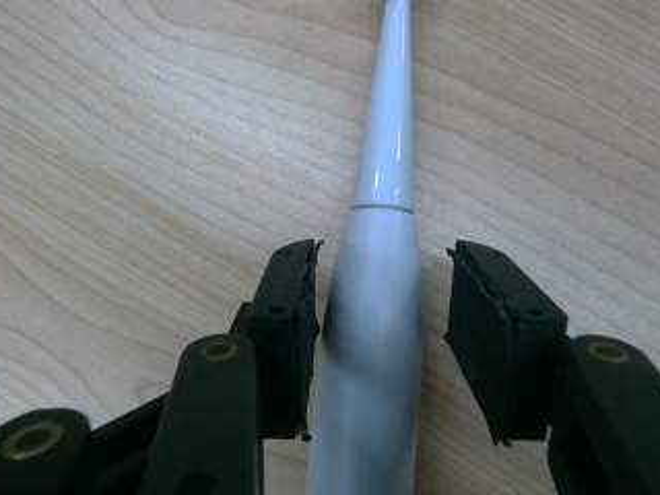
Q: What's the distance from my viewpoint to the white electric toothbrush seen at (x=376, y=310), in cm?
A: I'd say 8.6cm.
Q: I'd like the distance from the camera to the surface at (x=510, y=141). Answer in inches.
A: 4.8in or so.
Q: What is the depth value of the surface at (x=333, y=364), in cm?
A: It's 8.7cm away.
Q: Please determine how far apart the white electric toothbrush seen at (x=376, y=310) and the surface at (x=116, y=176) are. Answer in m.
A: I get 0.090m.
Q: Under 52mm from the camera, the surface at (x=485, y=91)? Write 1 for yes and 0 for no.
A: 0
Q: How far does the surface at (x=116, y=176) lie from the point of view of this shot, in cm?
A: 13.1cm, roughly.
